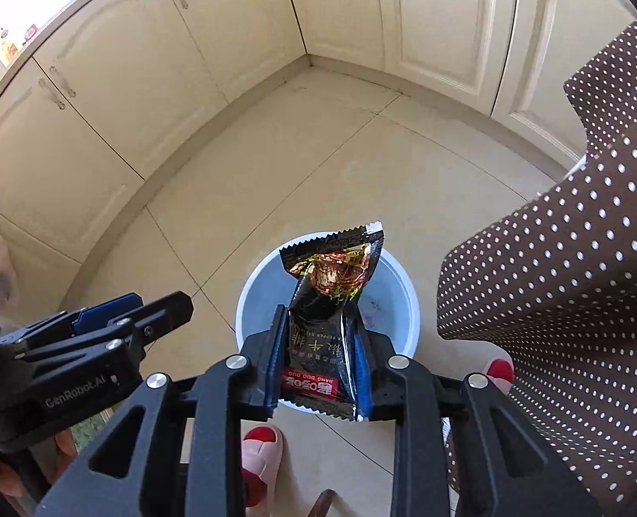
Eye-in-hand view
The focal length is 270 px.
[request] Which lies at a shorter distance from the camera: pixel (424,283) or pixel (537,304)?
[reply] pixel (537,304)
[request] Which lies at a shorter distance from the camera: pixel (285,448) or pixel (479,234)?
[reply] pixel (479,234)
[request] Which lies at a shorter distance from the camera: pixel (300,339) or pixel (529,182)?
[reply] pixel (300,339)
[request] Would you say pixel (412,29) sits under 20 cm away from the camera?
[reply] No
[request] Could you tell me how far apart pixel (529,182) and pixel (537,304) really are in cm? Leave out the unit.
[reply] 71.3
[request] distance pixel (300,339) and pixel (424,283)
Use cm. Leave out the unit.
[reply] 51.8
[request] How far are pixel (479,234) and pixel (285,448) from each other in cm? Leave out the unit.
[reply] 56.4
